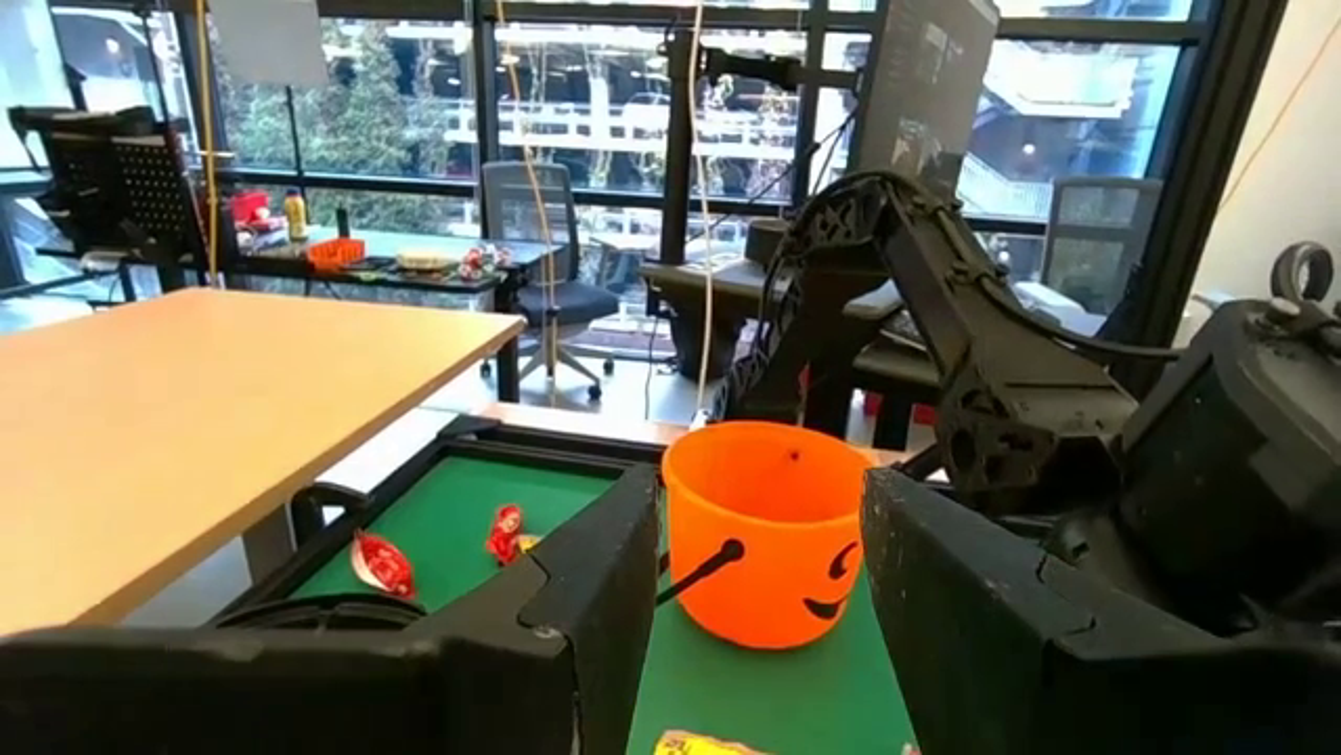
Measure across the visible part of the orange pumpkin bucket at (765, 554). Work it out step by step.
Actual span ~ 19.5 cm
Opposite edges: (746, 646), (772, 423)
Span in pixels = sqrt((772 - 746)**2 + (646 - 423)**2) = 225 px
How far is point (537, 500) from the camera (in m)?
0.73
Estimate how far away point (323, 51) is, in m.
2.96
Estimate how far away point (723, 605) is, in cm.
51.3
